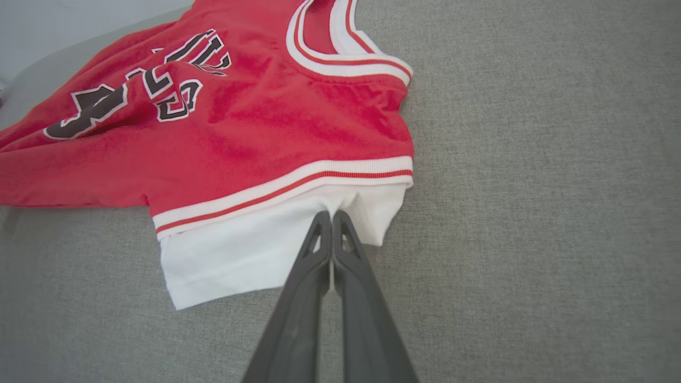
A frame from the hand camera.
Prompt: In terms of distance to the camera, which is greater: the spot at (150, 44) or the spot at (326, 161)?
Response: The spot at (150, 44)

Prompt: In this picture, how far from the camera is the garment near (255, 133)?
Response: Approximately 161 mm

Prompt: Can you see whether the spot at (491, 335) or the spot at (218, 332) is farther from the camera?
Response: The spot at (218, 332)

